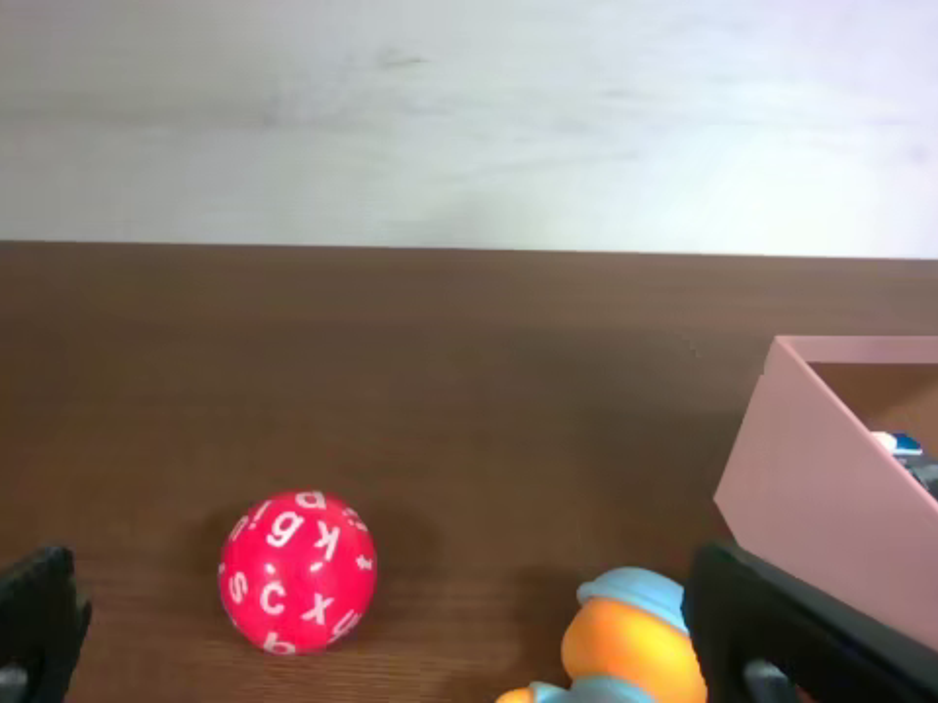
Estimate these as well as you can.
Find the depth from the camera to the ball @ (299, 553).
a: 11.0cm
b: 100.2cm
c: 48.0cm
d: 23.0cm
d
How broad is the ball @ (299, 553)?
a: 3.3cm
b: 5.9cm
b
